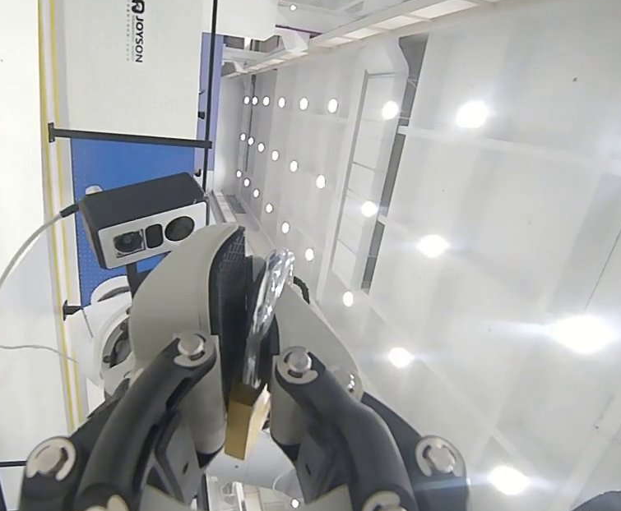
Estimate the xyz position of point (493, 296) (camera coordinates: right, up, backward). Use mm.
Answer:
(3165, -712, -7232)

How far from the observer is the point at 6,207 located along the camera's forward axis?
1.494 ft

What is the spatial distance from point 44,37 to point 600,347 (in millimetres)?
7049

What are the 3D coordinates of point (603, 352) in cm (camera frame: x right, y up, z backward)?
(391.7, -130.9, -560.8)

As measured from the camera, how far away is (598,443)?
18.544 ft

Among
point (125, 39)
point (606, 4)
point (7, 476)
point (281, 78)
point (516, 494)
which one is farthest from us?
point (281, 78)

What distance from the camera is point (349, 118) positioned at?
35.303ft

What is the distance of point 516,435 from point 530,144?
4720mm

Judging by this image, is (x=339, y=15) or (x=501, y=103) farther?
(x=339, y=15)

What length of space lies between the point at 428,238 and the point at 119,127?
23.332ft

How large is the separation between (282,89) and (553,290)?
10308 mm

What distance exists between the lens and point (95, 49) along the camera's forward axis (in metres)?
2.413

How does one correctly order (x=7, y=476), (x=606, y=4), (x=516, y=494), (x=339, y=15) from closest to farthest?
(x=7, y=476) → (x=606, y=4) → (x=516, y=494) → (x=339, y=15)

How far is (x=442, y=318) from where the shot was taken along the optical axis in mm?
8270

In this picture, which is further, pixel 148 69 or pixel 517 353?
pixel 517 353

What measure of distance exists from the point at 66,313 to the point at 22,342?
39.36 inches

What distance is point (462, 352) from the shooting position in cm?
784.8

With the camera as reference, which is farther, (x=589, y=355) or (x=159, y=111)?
(x=589, y=355)

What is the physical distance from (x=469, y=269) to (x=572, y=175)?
236.0 centimetres

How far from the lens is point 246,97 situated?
13097 millimetres

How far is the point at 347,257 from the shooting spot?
11.318 m

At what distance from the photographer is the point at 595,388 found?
5.708 meters

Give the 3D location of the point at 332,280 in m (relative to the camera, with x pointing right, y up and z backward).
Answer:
(0.633, -0.732, -11.669)
